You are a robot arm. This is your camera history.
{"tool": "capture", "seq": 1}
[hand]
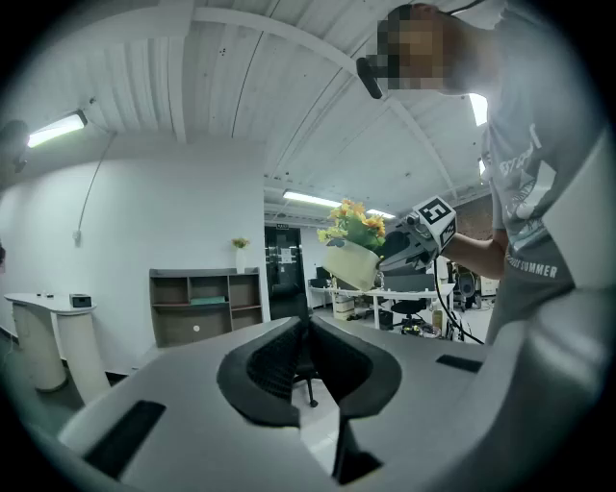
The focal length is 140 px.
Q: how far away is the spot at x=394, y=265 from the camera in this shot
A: 266mm
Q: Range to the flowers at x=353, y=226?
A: 280mm
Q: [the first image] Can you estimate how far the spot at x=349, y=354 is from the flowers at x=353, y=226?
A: 245mm
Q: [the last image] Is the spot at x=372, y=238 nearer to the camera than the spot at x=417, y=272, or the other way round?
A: The spot at x=372, y=238
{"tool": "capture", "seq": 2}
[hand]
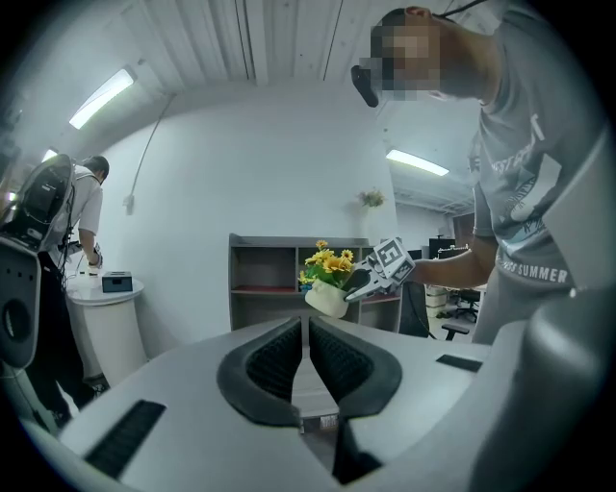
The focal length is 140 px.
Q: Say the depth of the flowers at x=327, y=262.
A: 382mm
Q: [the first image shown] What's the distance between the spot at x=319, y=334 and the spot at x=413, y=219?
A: 294mm
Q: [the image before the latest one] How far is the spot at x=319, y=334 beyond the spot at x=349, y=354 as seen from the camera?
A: 26mm
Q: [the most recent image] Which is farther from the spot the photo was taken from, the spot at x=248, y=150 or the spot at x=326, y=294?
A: The spot at x=248, y=150
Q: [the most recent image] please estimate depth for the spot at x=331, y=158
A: 798mm
